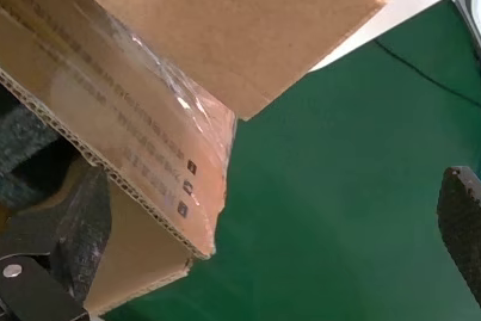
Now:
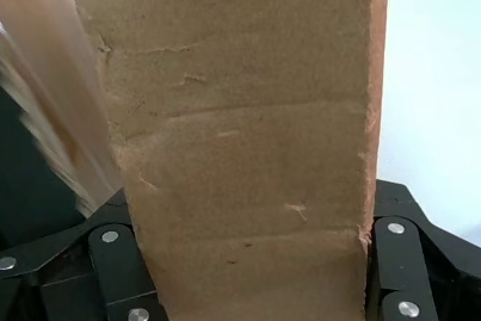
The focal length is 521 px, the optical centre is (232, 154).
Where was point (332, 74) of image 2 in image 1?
moved
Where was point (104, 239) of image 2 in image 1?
on the gripper
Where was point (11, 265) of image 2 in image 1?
on the gripper
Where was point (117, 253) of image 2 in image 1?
on the gripper
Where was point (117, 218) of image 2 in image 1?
on the gripper
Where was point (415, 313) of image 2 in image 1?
on the gripper
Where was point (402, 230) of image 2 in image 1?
on the gripper
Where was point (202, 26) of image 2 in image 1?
out of view
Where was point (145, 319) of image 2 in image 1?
on the gripper
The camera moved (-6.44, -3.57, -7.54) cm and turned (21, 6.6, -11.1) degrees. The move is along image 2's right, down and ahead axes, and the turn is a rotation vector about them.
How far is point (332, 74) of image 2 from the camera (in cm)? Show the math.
Same point in image 1: it moved, so can't triangulate
Depth ≈ 10.0 cm
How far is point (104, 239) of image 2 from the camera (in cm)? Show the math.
Same point in image 1: it moves with the camera, so can't triangulate
Depth ≈ 12.3 cm
